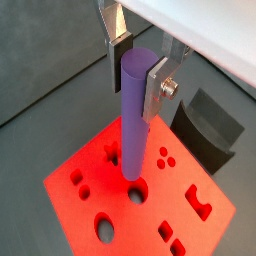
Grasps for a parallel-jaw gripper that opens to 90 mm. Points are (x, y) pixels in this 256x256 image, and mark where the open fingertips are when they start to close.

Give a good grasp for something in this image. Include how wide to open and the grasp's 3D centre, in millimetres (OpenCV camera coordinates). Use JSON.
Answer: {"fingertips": [[178, 138], [201, 128]], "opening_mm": 58, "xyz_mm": [138, 7, 331]}

